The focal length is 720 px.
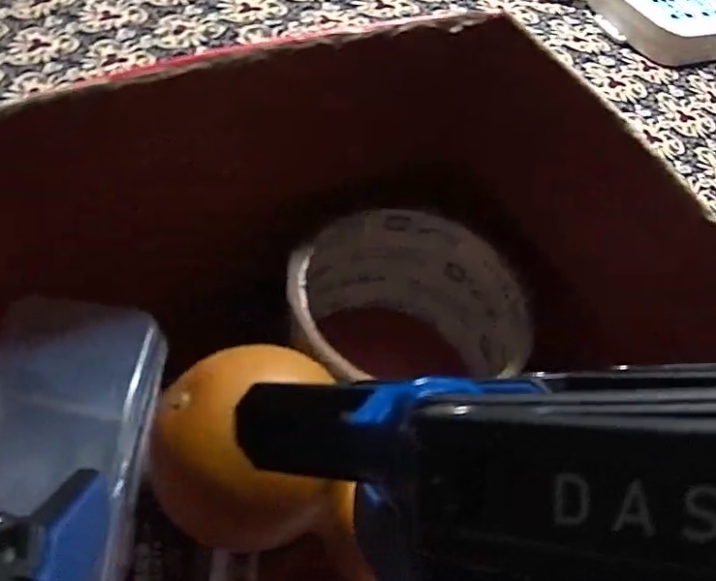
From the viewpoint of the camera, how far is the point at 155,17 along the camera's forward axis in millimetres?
399

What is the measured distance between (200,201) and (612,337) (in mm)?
137

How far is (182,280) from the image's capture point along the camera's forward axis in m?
0.236

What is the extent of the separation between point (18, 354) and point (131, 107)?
8.0 centimetres

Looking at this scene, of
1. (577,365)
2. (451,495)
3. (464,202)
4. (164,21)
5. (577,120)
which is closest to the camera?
(451,495)

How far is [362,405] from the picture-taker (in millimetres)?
116

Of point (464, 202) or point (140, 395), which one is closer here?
point (140, 395)

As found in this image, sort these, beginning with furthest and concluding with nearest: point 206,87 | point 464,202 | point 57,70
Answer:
point 57,70 > point 464,202 > point 206,87

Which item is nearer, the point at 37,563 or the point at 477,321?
the point at 37,563

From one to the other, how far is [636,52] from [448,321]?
0.308m

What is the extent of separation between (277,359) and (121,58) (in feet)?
0.858

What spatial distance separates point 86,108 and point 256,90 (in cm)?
4.8

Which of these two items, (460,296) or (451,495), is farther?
(460,296)

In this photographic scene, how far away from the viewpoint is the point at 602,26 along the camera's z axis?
0.470 m

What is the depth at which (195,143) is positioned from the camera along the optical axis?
198 mm

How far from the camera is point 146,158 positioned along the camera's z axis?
193mm

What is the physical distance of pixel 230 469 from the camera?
0.169 metres

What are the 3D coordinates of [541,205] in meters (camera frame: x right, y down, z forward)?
(0.062, -0.028, 0.236)

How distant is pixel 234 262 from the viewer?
0.243m

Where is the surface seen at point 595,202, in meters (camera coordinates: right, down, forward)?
(0.073, -0.027, 0.213)

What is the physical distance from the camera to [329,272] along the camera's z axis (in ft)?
0.840

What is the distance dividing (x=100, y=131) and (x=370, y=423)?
11.4 centimetres

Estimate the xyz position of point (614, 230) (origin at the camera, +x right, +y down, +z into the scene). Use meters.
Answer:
(0.078, -0.018, 0.209)
